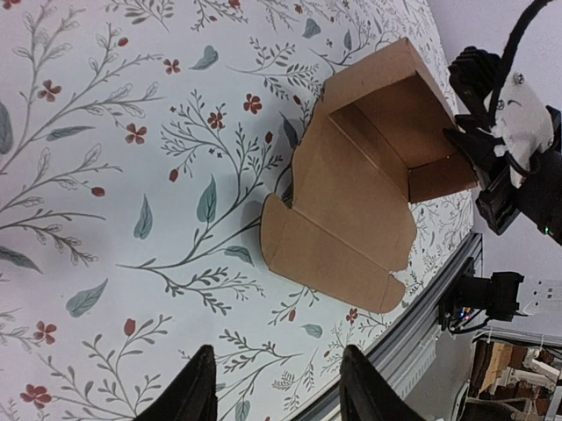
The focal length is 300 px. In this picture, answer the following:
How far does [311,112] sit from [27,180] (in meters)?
0.226

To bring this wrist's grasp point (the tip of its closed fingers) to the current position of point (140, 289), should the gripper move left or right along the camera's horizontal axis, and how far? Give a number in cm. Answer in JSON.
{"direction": "left", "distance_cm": 8.5}

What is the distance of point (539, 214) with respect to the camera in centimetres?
16.3

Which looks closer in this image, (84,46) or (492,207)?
(84,46)

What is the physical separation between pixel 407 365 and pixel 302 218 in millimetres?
321

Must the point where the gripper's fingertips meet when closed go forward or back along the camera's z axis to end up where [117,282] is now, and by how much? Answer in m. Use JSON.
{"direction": "forward", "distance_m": 0.065}

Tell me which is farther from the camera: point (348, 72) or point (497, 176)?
point (348, 72)

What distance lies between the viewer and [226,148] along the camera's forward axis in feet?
0.679

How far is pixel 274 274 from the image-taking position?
231mm

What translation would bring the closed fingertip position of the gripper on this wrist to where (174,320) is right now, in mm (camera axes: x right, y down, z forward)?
(-69, 22, 87)

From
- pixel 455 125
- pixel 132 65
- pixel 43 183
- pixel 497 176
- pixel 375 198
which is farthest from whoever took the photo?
pixel 375 198

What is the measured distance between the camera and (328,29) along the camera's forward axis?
282 millimetres

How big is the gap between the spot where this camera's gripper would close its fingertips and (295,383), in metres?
0.188

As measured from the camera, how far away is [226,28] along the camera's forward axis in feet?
0.675

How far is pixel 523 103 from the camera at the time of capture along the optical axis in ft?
0.463

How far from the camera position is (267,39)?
231 millimetres

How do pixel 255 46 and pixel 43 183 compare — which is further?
pixel 255 46

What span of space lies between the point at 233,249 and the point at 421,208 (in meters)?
0.306

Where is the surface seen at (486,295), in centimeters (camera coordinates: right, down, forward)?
(38.1, 16.3, 44.3)

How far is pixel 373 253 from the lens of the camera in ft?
0.989

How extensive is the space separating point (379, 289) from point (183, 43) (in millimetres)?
304

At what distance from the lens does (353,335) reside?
0.968ft

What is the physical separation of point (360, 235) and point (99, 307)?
0.766 feet

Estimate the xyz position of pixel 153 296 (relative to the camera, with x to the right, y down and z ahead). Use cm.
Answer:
(-7.9, 5.7, 17.2)

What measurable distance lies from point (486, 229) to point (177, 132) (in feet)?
2.432

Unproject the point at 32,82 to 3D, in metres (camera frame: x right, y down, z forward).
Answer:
(-0.143, -0.073, 0.124)

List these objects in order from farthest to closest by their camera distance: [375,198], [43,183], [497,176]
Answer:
[375,198]
[497,176]
[43,183]
